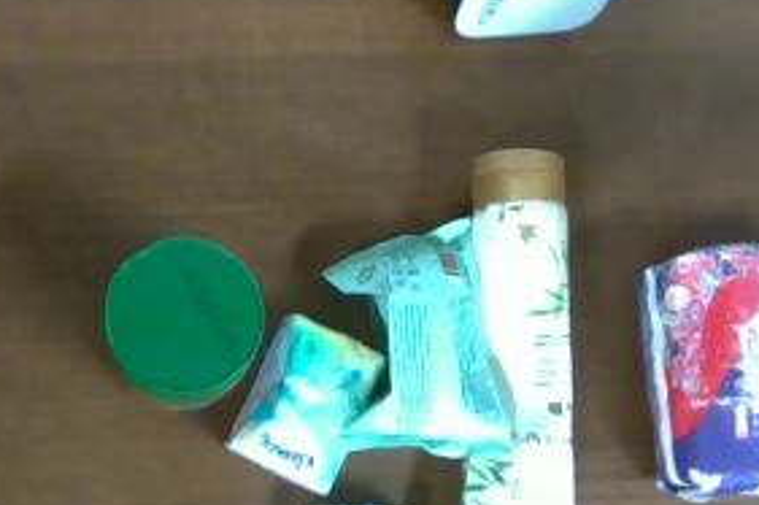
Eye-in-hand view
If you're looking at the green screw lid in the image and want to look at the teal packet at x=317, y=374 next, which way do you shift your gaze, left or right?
Right.
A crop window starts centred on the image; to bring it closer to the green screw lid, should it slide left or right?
Left.
